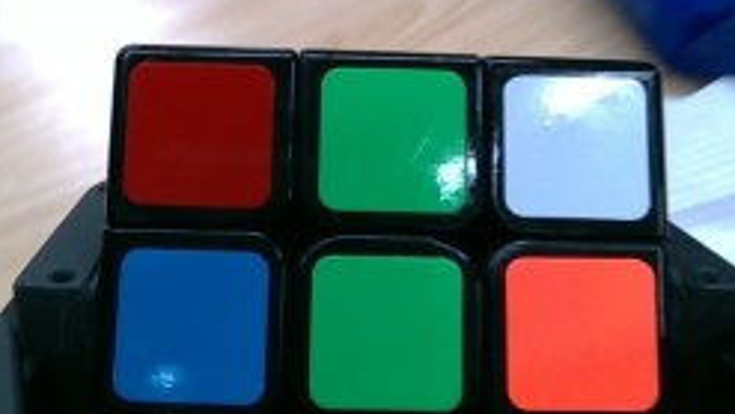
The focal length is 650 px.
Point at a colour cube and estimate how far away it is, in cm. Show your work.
Position in the image: (385, 385)
Edge pixels: (99, 303), (662, 303)
Apparent span = 662 - 99 = 563 px
True span ≈ 6.2 cm
Distance from the camera = focal length * true span / apparent span = 650 * 6.2 / 563 = 7.2 cm
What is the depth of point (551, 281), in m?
0.071
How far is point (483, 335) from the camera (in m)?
0.071
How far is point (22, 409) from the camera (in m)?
0.062
